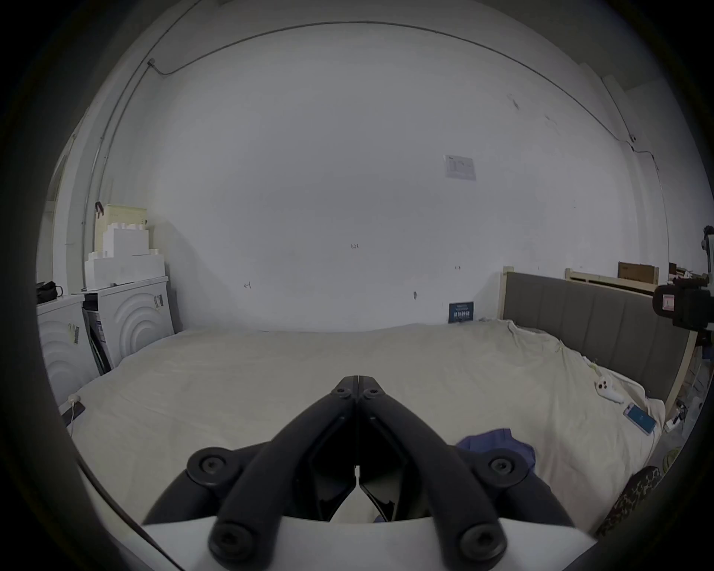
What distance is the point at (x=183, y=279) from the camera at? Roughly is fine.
45 inches

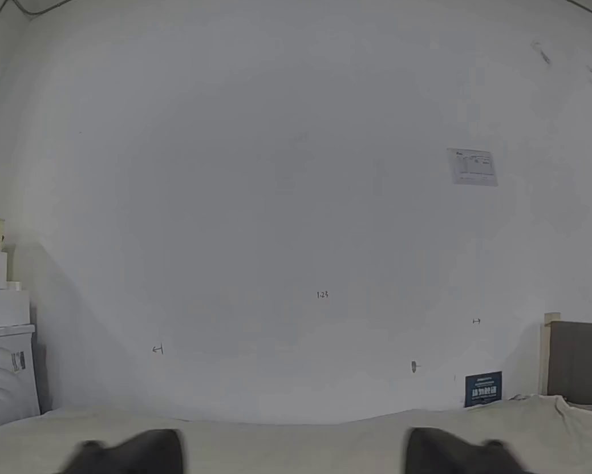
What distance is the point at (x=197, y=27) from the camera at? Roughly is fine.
57 inches

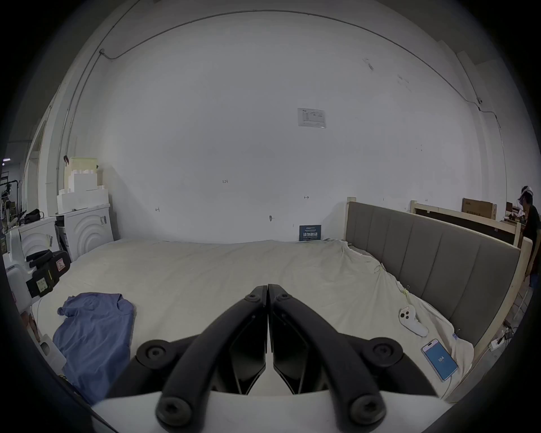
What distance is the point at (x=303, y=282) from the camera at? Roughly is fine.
25 inches

